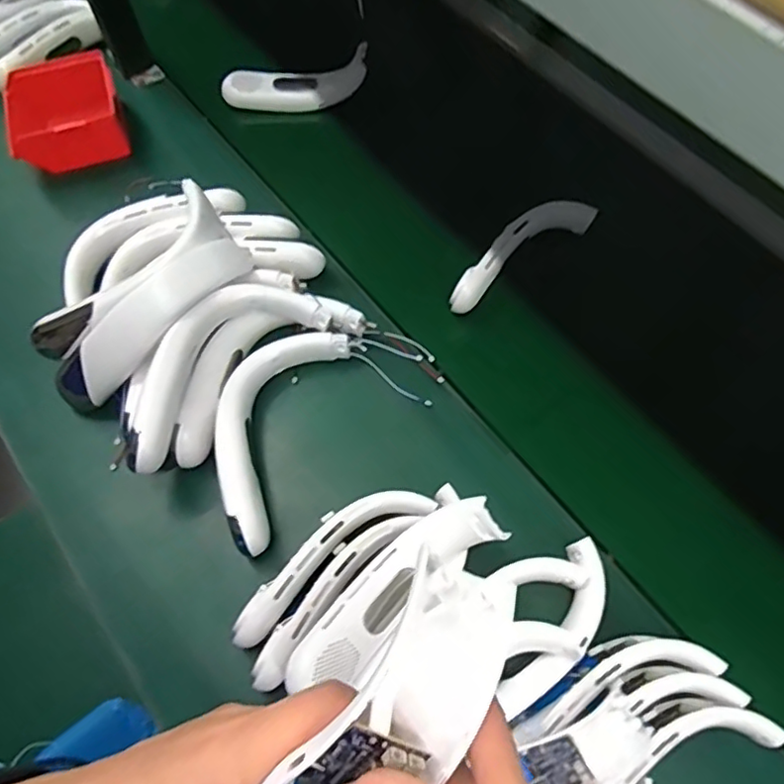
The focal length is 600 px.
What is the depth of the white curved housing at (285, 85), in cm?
78.2
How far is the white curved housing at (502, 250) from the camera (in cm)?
65.9
